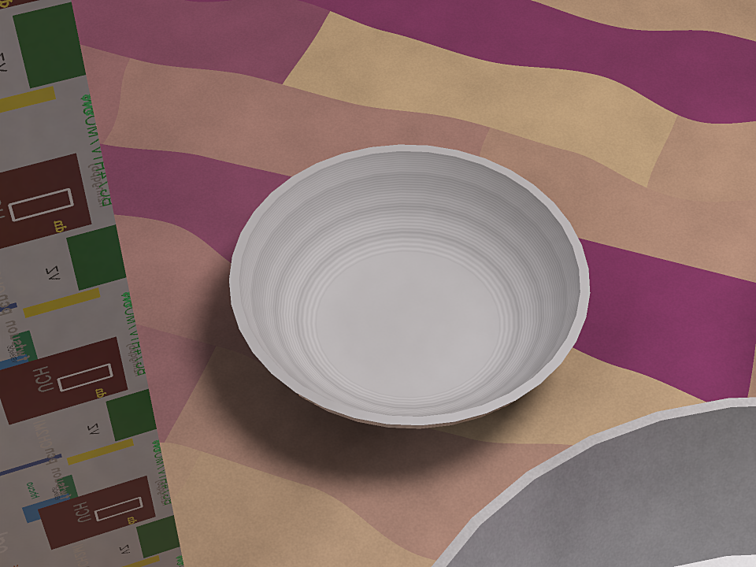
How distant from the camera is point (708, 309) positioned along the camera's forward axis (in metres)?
0.49

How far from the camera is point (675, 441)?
41.2 centimetres

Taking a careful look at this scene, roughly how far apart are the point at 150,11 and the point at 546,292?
0.21 metres

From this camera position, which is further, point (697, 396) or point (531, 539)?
point (697, 396)

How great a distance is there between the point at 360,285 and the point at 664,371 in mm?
102

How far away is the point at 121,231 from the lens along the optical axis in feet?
1.67

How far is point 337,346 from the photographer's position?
1.558ft

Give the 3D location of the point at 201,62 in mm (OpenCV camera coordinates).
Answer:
(-67, -83, 562)

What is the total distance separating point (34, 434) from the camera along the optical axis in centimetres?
32.4

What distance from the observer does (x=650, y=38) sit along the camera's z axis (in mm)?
572

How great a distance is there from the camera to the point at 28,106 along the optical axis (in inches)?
10.03

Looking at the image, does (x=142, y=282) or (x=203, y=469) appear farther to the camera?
(x=142, y=282)

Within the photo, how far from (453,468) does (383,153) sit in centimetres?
11.1

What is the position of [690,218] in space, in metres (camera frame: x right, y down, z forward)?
(0.108, -0.022, 0.515)

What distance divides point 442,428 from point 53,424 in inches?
6.45

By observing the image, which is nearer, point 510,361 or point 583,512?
point 583,512

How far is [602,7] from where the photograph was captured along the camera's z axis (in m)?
0.58
